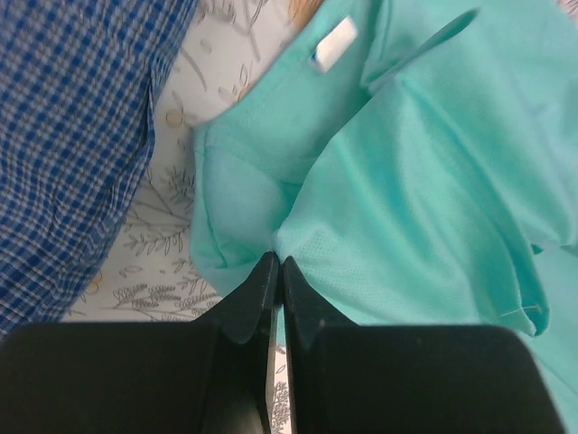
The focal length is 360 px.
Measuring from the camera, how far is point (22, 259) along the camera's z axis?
0.156m

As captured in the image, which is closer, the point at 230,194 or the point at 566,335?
the point at 230,194

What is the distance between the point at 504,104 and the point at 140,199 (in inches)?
7.53

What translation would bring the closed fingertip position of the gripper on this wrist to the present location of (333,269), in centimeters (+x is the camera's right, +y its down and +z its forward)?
(2.6, 0.5, 1.7)

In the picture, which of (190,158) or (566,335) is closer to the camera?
(190,158)

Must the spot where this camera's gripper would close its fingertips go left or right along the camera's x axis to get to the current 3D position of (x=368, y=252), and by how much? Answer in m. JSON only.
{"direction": "right", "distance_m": 0.044}

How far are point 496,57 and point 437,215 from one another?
78 mm

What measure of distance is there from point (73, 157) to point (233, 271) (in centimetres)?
9.1

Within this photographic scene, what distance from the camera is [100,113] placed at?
15.3cm

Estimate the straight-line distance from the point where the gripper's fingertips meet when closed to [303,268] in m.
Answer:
0.017

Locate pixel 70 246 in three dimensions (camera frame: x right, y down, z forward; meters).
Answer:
(-0.096, 0.012, 0.159)

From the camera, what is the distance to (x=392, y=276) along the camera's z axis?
17.9 cm

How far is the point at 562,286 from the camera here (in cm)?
24.2

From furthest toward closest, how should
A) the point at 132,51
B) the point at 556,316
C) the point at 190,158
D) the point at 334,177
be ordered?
the point at 556,316 → the point at 190,158 → the point at 334,177 → the point at 132,51

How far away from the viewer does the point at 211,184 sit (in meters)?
0.186

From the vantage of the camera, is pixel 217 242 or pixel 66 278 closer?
pixel 66 278

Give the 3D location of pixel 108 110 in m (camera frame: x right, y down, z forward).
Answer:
(-0.075, -0.048, 0.153)

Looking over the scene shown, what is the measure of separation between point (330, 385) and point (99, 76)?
0.163m

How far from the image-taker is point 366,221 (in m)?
0.173

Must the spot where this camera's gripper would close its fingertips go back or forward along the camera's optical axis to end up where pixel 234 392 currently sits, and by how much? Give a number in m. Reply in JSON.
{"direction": "back", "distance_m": 0.102}

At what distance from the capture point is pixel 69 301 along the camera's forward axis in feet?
0.542

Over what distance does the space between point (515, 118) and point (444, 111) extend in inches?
1.44

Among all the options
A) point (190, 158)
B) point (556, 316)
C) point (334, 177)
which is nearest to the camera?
point (334, 177)

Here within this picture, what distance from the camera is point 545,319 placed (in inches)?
7.58

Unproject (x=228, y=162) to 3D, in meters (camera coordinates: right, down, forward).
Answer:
(-0.029, -0.031, 0.191)

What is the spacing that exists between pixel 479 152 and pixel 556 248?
11.6 cm

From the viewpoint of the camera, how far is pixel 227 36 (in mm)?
189
